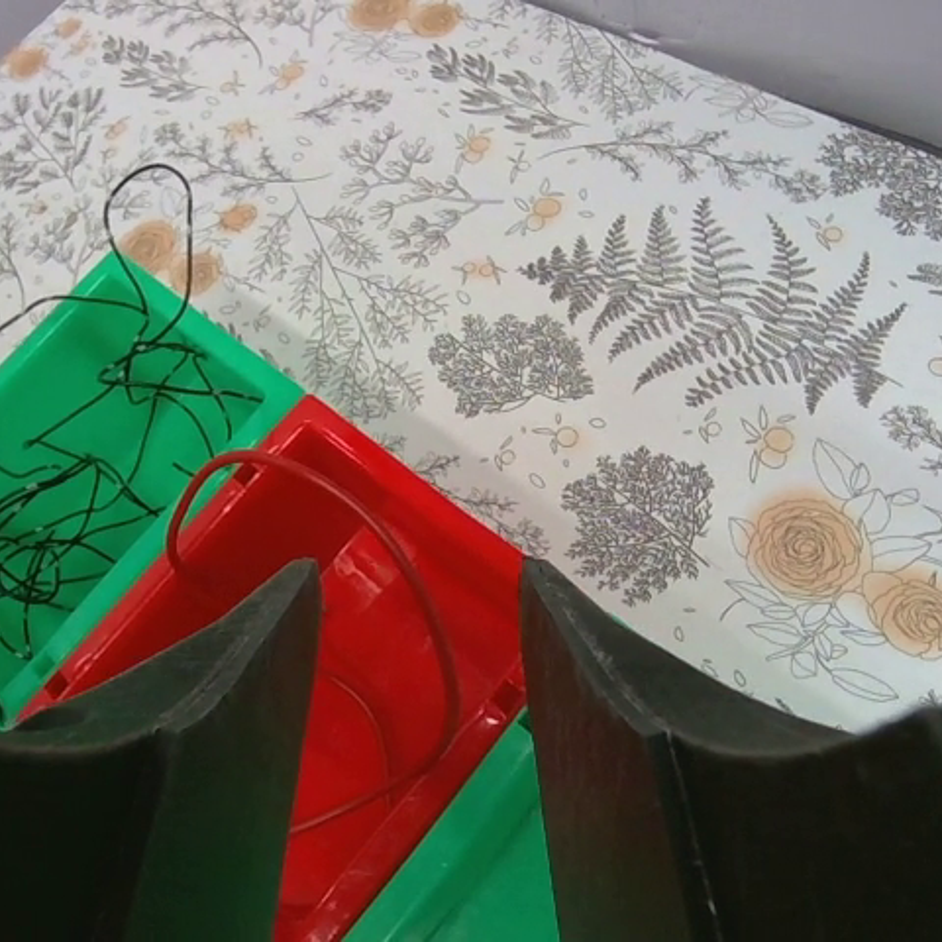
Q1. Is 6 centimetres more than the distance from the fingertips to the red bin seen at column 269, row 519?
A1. no

